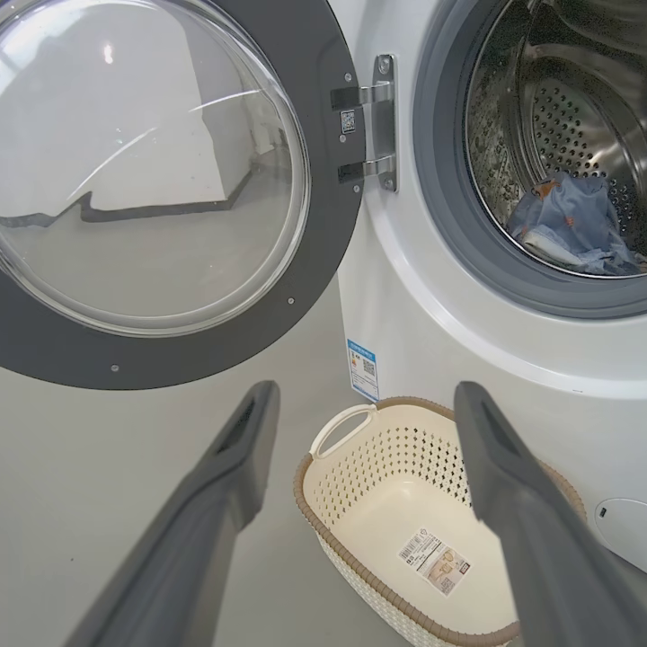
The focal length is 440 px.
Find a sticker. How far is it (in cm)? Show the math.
Location: (427, 553)
Opposite edges: (410, 540), (459, 580)
Apparent span = sqrt((459 - 410)^2 + (580 - 540)^2) = 63 px
Real span: about 7.0 cm
Depth = focal length * real span / apparent span = 440 * 7.0 / 63 = 48.9 cm
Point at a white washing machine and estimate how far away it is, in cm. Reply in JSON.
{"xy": [84, 164], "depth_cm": 33.9}
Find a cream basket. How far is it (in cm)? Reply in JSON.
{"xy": [378, 486], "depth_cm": 59.9}
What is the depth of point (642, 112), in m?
0.570
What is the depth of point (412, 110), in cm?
43.8
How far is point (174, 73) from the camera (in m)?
0.332
